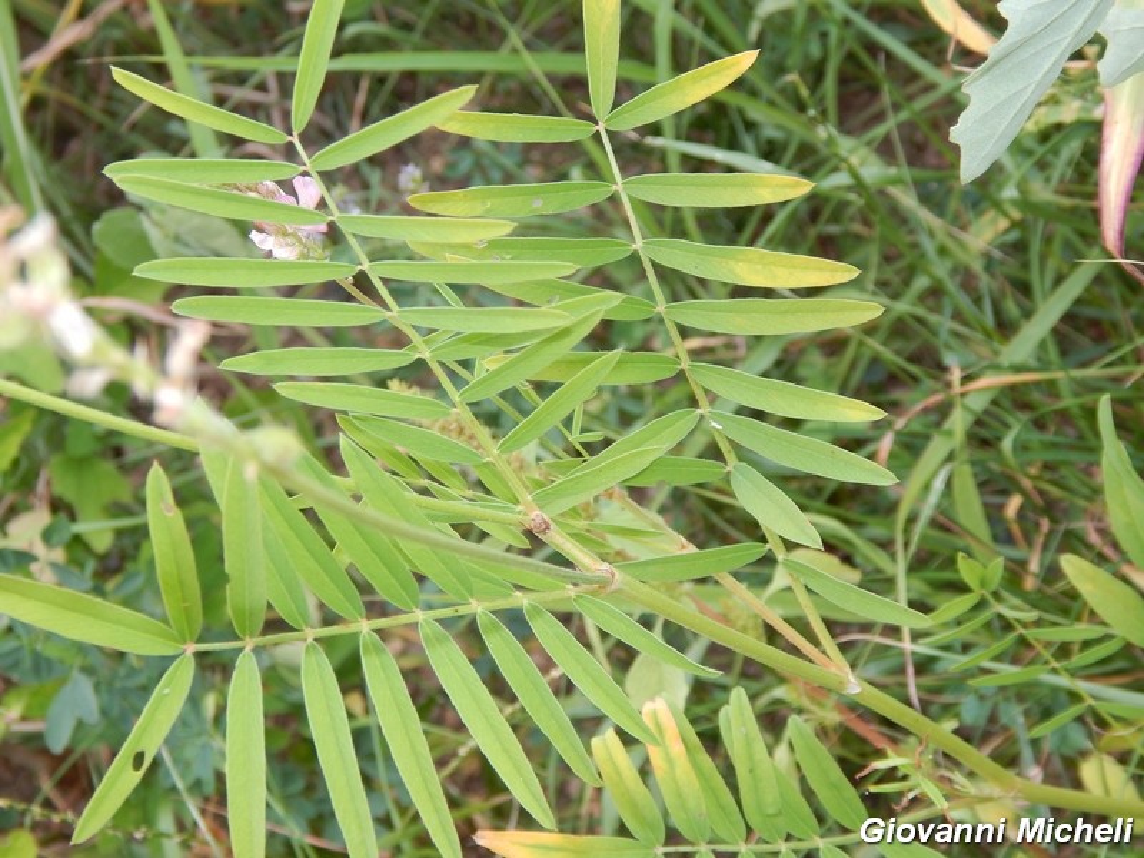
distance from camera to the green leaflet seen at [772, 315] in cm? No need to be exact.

About 21 centimetres.

